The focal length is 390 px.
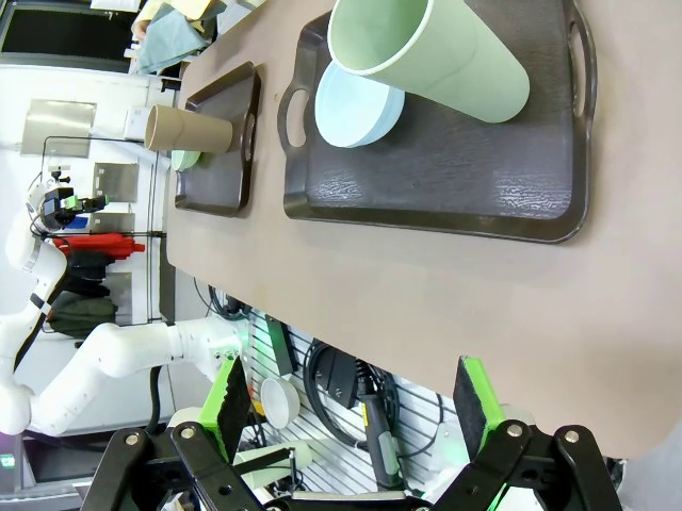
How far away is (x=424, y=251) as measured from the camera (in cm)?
37.7

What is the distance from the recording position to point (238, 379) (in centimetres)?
12.3

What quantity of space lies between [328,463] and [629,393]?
65.8cm

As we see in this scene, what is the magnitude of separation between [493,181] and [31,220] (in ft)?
3.06

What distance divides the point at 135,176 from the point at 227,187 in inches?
141.13

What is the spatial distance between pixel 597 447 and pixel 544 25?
0.33m

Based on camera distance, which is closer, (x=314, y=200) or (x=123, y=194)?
(x=314, y=200)

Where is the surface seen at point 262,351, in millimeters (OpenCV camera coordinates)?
(-204, 217, 923)

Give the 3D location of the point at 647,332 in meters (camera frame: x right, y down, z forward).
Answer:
(0.220, 0.050, 0.218)

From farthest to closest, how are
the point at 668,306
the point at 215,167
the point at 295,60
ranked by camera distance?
the point at 215,167 > the point at 295,60 > the point at 668,306

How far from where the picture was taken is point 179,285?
3530 mm

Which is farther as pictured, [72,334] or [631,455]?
[72,334]

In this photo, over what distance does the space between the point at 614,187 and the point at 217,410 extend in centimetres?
29.0

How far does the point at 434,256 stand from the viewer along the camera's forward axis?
0.37 meters

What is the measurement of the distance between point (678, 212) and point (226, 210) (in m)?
0.67

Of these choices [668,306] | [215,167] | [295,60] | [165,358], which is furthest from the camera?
[165,358]

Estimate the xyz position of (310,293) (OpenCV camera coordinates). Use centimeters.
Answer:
(-4.7, 4.0, 52.0)

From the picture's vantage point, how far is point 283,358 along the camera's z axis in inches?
32.67

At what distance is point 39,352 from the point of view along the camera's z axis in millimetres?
3226

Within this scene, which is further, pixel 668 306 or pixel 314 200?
pixel 314 200

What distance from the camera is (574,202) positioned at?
0.838 ft

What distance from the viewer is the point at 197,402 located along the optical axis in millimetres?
3378

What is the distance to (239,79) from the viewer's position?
26.31 inches
